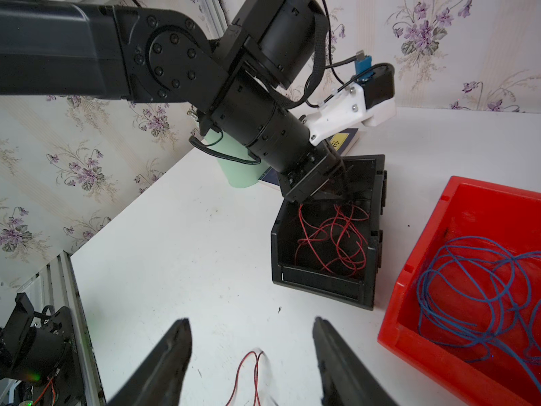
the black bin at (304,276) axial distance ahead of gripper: 15.1 cm.
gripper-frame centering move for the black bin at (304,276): Right: 6.9 cm, down: 11.6 cm.
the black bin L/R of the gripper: Right.
